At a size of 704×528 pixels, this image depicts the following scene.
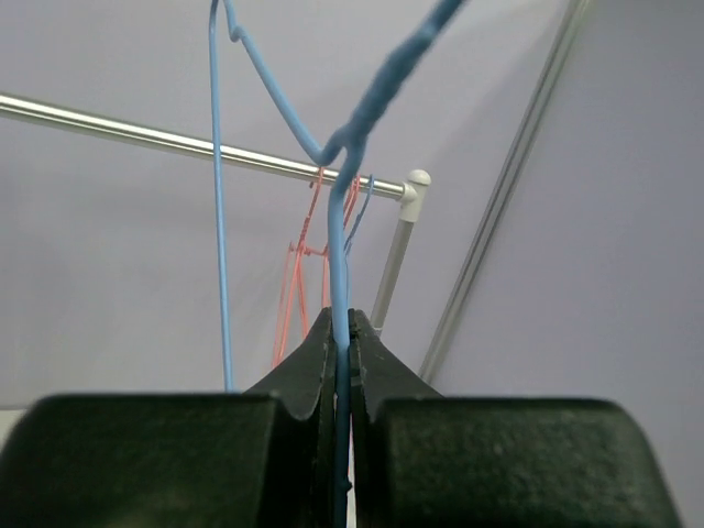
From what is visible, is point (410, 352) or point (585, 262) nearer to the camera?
point (585, 262)

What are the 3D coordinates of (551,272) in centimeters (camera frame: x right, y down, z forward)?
(37.3, 0.8, 80.5)

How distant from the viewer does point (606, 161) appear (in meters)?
0.73

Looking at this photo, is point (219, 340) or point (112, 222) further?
point (219, 340)

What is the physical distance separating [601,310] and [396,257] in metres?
0.40

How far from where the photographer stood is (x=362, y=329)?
12.1 centimetres

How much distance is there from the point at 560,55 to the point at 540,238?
1.149 feet

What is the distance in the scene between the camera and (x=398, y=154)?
776 mm

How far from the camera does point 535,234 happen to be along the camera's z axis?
2.769ft

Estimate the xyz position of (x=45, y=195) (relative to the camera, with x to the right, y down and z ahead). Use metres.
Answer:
(-0.410, -0.097, 0.565)

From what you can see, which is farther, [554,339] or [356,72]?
[554,339]

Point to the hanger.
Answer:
[336,220]

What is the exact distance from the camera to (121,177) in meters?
0.59

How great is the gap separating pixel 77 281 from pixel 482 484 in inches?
28.80

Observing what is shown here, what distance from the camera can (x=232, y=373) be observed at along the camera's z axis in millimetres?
805

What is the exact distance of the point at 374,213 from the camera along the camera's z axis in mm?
804

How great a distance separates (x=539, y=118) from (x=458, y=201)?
23.0cm

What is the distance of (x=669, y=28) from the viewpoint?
0.67m
